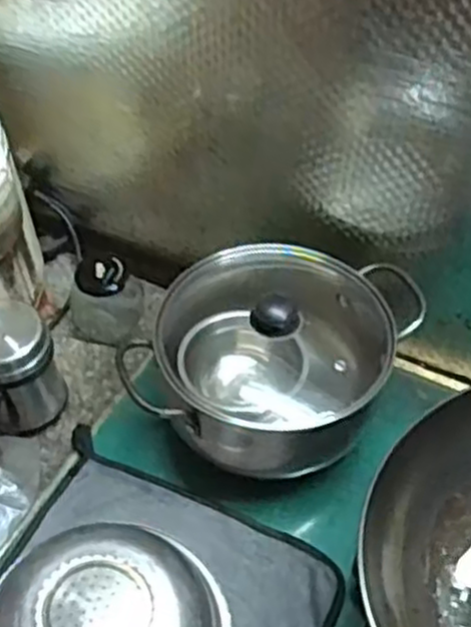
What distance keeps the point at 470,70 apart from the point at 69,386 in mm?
506

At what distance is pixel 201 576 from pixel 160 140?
18.28 inches

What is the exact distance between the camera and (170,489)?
2.458ft

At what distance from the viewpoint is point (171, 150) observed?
860mm

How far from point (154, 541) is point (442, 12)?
1.566 ft

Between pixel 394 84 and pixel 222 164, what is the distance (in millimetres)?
216

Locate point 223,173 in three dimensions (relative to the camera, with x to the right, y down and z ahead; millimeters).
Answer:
(-13, -141, 838)

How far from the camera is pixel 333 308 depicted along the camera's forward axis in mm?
788

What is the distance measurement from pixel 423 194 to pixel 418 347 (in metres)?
0.209

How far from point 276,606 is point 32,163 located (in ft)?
1.954

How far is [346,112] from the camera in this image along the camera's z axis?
2.344 feet

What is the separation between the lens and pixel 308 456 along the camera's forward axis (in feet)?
2.411

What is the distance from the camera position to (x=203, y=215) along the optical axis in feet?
2.940

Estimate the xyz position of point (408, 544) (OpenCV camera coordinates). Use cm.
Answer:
(14.3, 19.2, 61.1)

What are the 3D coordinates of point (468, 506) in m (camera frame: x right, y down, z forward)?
(0.202, 0.168, 0.647)

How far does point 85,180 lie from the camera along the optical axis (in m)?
0.959

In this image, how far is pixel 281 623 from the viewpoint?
0.646 meters

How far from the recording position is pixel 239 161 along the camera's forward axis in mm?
815
